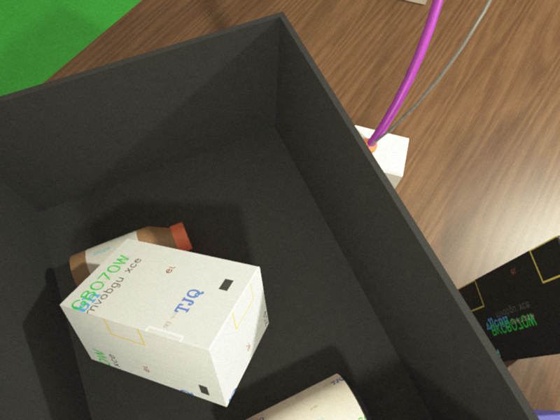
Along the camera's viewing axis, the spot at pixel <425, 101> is 55 cm out.
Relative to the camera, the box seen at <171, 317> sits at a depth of 29 cm.
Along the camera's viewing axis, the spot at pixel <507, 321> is 33 cm out.
